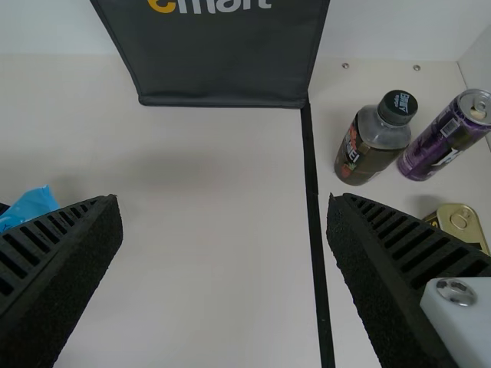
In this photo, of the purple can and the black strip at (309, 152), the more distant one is the black strip.
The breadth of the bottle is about 3 in.
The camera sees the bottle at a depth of 15 in.
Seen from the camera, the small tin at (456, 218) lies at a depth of 16 in.
